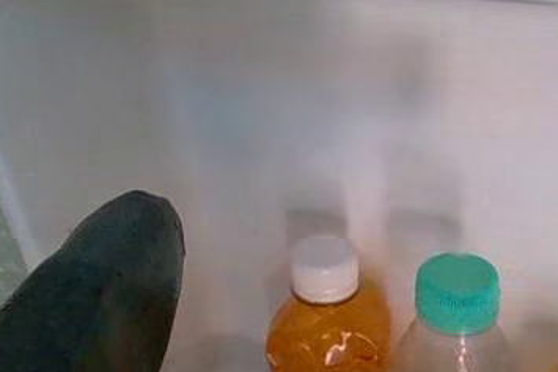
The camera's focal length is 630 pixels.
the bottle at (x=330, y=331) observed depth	24.9 cm
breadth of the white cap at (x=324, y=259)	2.5 cm
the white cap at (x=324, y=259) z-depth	23.6 cm
